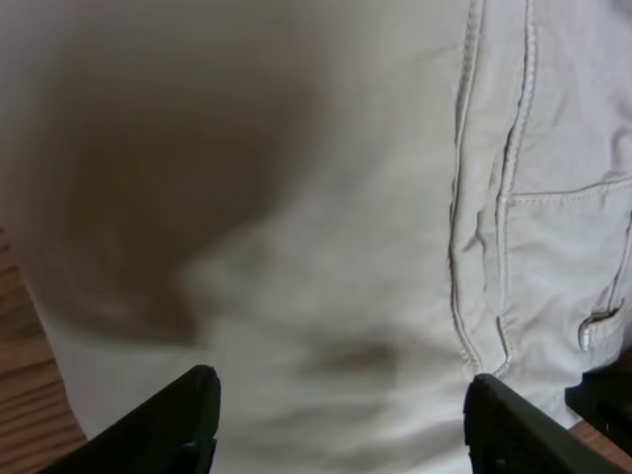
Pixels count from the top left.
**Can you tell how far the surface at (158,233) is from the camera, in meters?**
The surface at (158,233) appears at a camera distance of 0.115 meters.

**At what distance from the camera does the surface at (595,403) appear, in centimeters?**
The estimated depth of the surface at (595,403) from the camera is 19.8 centimeters.

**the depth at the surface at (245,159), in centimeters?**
The surface at (245,159) has a depth from the camera of 11.1 centimeters.

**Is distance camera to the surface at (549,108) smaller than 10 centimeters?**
no

